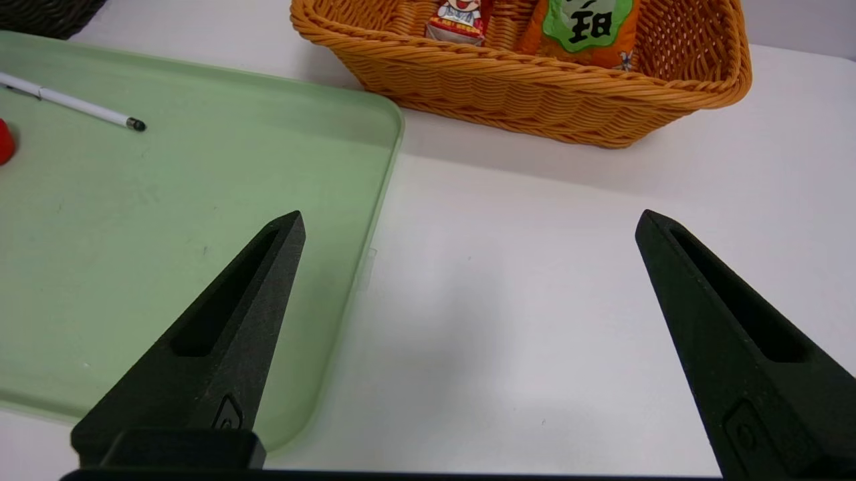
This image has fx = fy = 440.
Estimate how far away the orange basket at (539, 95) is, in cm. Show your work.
Physical span ≈ 26.0 cm
Edges: (354, 73), (751, 73)
Apparent span = 751 - 354 = 397 px
Distance from the camera = focal length · physical span / apparent span = 440 · 26.0 / 397 = 28.8 cm
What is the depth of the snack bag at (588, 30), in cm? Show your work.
Physical span ≈ 8.1 cm
Edges: (530, 24), (635, 36)
Apparent span = √((635 - 530)² + (36 - 24)²) = 106 px
Distance from the camera = focal length · physical span / apparent span = 440 · 8.1 / 106 = 33.6 cm
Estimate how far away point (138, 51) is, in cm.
38.0
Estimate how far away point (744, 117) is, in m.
0.367
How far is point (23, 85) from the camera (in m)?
0.343
